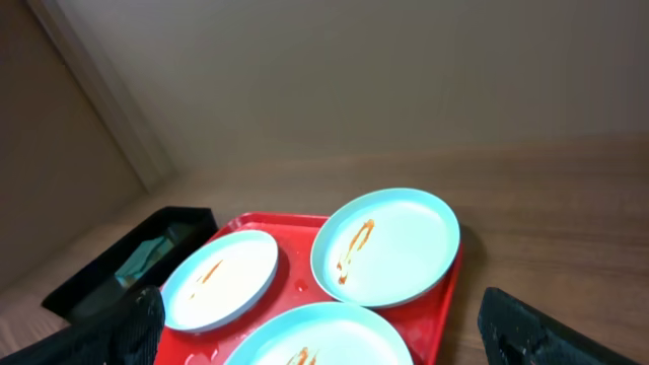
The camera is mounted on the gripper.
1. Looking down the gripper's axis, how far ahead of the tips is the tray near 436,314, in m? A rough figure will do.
The tray near 436,314: 0.17 m.
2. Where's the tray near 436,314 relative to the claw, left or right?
I'm going with right.
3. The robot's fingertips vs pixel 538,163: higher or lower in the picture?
The robot's fingertips are lower in the picture.
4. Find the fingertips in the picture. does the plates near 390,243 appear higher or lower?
The plates near 390,243 is higher in the picture.
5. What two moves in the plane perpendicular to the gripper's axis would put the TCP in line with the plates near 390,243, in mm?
The gripper should go 86 mm to the right and 174 mm down.
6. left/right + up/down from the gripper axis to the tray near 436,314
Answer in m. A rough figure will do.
In the end effector's frame, pointing the fingers straight at the tray near 436,314 calls for a shift of 0.11 m to the right and 0.18 m down.
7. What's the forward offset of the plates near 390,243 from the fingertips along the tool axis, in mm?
275 mm ahead.
